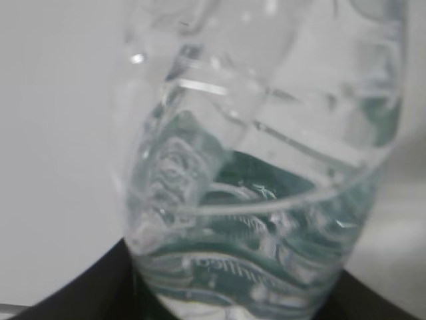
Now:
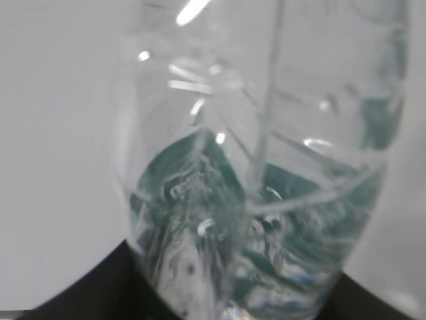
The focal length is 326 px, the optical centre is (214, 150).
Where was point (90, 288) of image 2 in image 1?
on the gripper
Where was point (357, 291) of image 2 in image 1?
on the gripper
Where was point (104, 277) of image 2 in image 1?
on the gripper
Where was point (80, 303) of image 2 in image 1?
on the gripper
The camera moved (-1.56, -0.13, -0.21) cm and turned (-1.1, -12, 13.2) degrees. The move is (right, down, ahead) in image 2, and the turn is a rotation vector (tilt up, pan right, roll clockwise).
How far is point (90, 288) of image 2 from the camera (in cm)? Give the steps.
In image 1: it moves with the camera, so can't triangulate
Depth ≈ 7.5 cm
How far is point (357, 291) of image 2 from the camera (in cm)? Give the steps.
In image 1: it moves with the camera, so can't triangulate
Depth ≈ 7.7 cm
